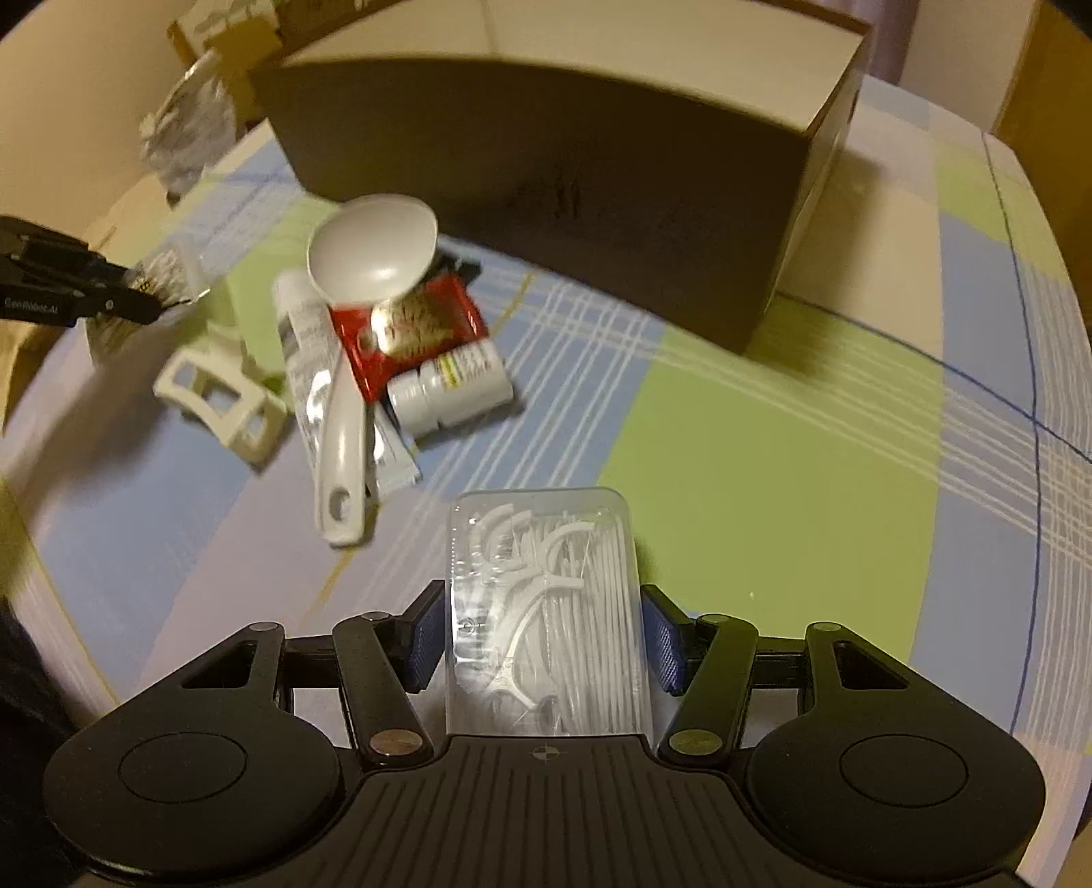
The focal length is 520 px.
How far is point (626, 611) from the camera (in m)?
0.111
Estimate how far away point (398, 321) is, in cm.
19.8
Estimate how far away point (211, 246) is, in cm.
30.1
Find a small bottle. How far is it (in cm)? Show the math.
Location: (461, 383)
Opposite edges: (394, 412), (503, 365)
Apparent size = √((503 − 394)² + (412 − 365)²) = 119 px
Physical size ≈ 4.5 cm
Distance = focal length × physical size / apparent size = 520 × 4.5 / 119 = 19.7 cm
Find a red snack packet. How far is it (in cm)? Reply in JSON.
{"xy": [392, 337], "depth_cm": 19.6}
